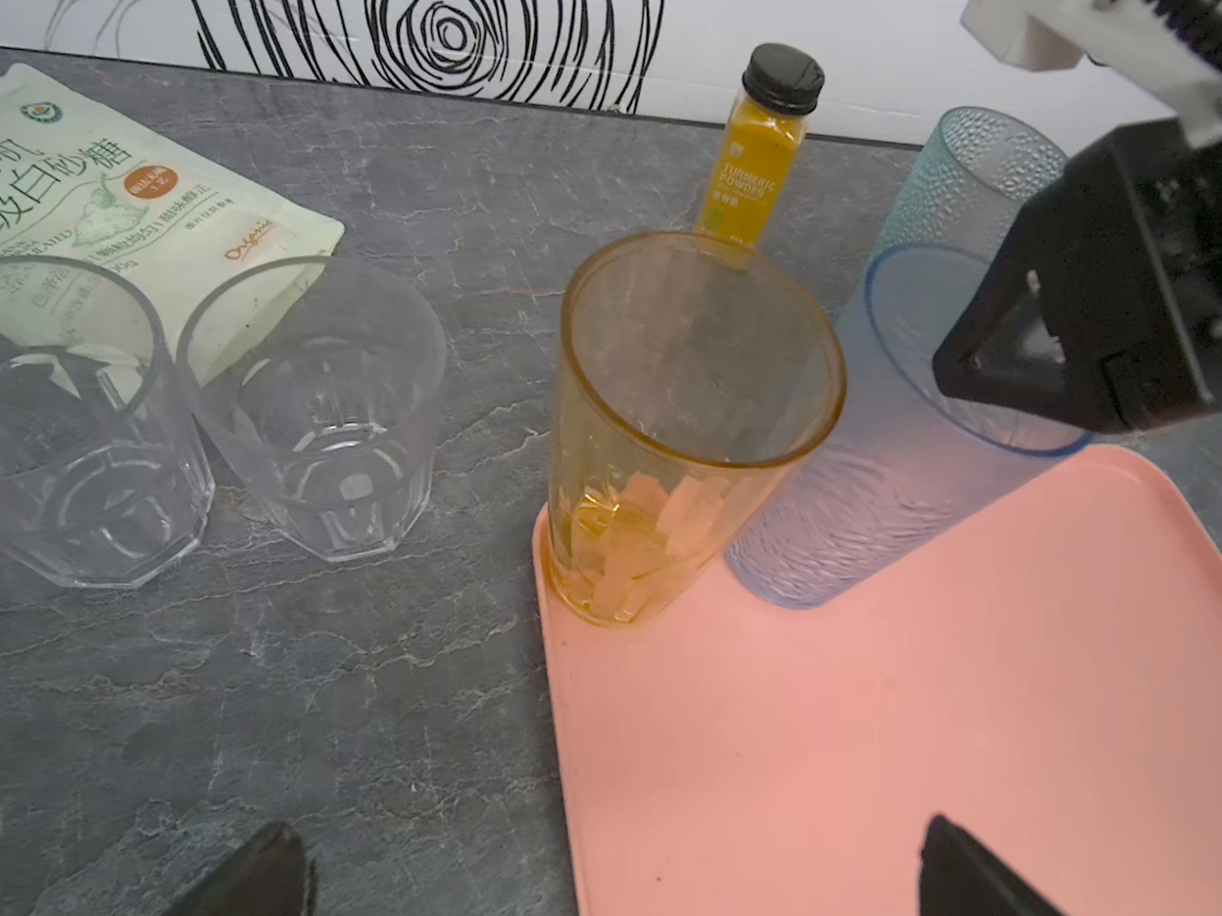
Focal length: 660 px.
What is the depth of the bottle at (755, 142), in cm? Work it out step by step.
Real size ≈ 4.1 cm
Edge pixels: (725, 133), (795, 156)
Size in the image = sqrt((795 - 725)^2 + (156 - 133)^2) = 74 px
Distance = focal length * real size / size in the image = 660 * 4.1 / 74 = 36.6 cm
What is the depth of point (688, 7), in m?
0.482
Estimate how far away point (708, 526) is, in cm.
19.4
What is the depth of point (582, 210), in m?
0.427
